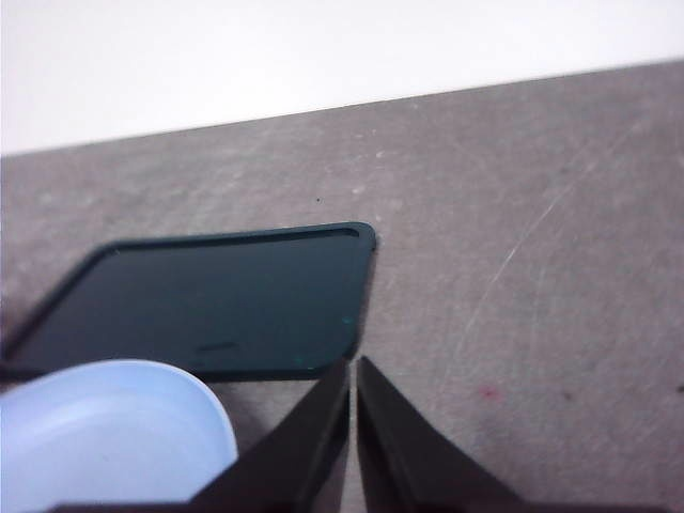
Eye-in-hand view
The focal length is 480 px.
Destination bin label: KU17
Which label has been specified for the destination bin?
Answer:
The specified destination bin label is KU17.
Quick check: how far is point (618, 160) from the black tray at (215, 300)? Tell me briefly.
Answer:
~0.368 metres
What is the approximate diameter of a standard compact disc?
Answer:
Approximately 12 centimetres
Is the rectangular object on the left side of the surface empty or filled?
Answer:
The rectangular object appears to be empty.
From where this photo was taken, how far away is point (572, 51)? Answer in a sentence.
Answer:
The depth is 0.647 metres.
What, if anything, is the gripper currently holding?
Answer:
Nothing
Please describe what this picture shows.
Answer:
The picture shows a black rectangular tray and a pale, round plate-like object on a brownish-grey surface, with the dark tips of a gripper at the bottom edge.
